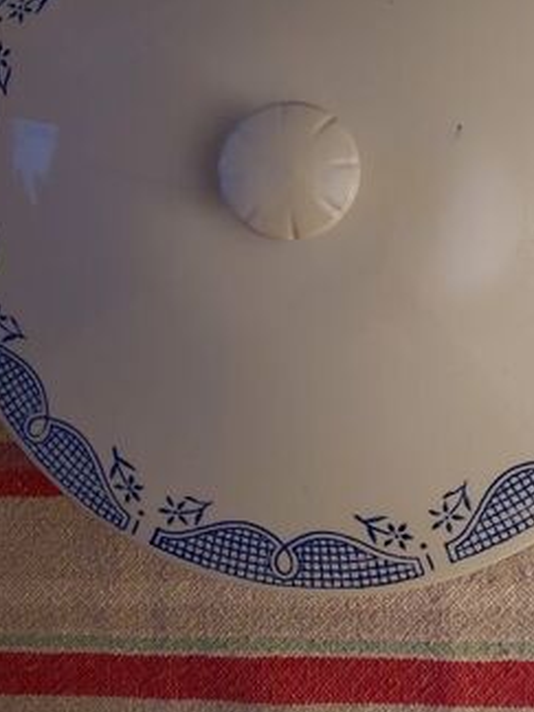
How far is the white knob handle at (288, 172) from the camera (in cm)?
24.7
